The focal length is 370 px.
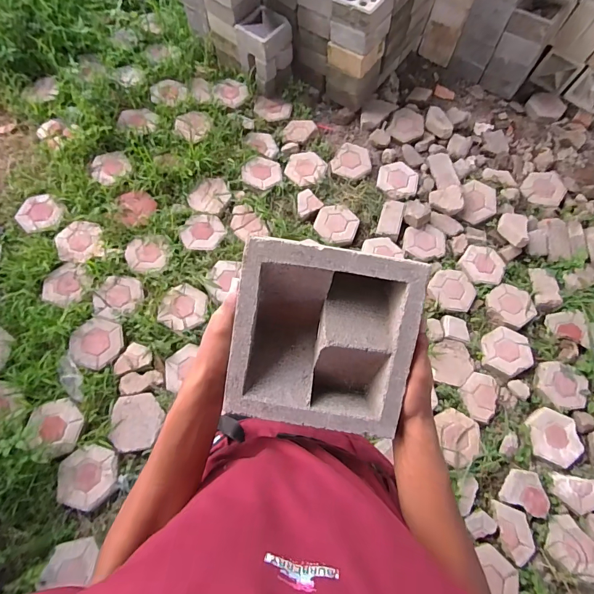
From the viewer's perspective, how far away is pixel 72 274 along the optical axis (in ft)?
5.179

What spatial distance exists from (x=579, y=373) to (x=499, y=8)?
1.757 meters

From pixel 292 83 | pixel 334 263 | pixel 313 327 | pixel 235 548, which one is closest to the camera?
pixel 235 548

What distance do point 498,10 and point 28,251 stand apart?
8.031 ft

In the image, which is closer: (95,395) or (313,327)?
(313,327)

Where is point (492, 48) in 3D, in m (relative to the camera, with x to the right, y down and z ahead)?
(1.022, -1.303, 1.943)

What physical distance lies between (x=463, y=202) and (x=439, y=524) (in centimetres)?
167.4

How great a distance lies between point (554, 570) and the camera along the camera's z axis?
1.313 metres

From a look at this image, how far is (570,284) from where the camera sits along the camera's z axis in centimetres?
168.1

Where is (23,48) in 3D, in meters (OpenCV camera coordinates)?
(-1.398, -1.269, 1.892)

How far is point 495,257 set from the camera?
5.800 ft

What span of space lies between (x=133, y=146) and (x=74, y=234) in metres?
0.498

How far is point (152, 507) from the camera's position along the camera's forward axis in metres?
0.394

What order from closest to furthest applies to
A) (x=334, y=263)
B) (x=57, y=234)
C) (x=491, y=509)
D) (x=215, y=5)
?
(x=334, y=263)
(x=491, y=509)
(x=57, y=234)
(x=215, y=5)

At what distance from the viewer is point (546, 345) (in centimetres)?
163.9

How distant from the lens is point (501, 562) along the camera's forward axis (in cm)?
131.3

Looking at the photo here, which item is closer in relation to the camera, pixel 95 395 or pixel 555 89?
pixel 95 395

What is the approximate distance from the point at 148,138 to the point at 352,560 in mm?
1990

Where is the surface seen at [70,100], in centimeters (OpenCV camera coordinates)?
(-113.6, -98.8, 186.0)

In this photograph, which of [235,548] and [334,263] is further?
[334,263]

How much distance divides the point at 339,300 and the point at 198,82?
2.052m

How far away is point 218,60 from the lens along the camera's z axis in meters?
2.074

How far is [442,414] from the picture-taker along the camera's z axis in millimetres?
1466
